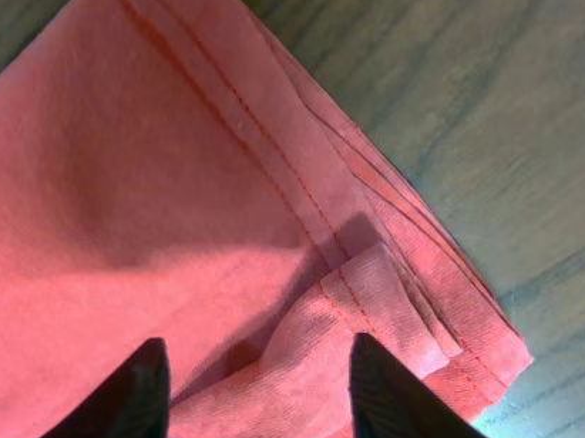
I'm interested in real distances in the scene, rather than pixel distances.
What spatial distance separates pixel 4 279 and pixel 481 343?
0.416 feet

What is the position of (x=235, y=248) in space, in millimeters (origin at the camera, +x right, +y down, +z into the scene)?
(-15, 8, 123)

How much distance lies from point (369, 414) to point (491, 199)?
0.255 ft

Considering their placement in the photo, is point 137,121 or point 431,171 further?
point 431,171

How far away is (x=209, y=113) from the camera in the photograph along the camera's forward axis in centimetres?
11.2

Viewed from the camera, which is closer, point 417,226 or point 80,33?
point 80,33

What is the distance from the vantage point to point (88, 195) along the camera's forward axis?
112mm

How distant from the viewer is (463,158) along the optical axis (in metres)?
0.131

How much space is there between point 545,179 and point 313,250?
0.226 feet

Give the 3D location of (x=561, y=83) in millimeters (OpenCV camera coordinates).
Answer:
(72, -37, 129)

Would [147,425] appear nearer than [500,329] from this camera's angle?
Yes

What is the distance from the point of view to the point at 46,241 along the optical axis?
111 millimetres

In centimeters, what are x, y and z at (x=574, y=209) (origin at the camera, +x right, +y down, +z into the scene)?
(8.0, -0.3, 13.8)

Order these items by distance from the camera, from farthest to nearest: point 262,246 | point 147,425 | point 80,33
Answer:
point 262,246, point 80,33, point 147,425

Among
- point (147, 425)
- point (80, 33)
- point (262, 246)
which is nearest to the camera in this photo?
point (147, 425)

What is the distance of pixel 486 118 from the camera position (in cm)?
12.9

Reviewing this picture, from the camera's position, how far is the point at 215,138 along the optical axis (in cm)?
11.5

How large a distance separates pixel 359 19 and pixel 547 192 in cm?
7.2

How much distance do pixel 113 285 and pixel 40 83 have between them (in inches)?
2.10

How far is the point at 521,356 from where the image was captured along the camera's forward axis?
136 mm

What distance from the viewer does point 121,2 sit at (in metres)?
0.103

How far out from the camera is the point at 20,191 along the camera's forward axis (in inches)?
4.20

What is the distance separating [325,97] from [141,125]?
0.157 ft
